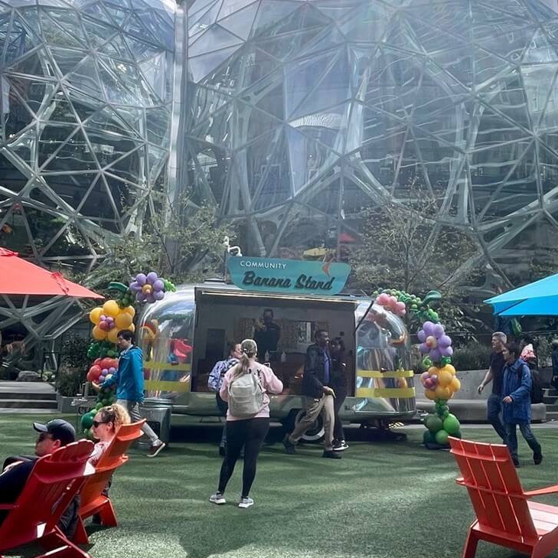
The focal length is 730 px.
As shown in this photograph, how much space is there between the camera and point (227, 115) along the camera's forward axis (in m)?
26.1

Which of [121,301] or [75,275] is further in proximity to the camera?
[75,275]

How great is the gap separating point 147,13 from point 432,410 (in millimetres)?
22183

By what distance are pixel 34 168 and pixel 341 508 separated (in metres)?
21.6

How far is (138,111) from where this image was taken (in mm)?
27879

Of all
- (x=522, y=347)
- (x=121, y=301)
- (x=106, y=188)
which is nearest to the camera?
(x=121, y=301)

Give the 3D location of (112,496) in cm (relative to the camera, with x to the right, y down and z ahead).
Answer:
(-166, 216, 728)

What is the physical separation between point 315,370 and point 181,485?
9.70 ft

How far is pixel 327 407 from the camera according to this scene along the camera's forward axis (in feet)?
33.5

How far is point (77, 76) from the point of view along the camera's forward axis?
2703 cm

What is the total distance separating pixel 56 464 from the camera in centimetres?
446

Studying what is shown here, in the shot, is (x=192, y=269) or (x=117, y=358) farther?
(x=192, y=269)

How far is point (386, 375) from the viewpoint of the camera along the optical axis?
11.8 m

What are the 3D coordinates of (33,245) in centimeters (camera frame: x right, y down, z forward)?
(-848, -116, 2530)

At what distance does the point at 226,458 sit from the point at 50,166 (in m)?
21.2

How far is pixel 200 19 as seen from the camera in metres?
29.4

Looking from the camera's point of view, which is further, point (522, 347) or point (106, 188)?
point (106, 188)

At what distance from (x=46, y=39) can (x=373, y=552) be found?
2580cm

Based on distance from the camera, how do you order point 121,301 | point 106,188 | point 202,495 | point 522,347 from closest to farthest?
1. point 202,495
2. point 121,301
3. point 522,347
4. point 106,188

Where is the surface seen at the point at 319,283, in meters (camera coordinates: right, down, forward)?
(0.66, 0.07, 11.71)

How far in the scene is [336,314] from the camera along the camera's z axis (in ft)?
44.3

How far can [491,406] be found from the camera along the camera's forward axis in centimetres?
966

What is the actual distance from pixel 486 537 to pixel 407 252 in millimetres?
16168
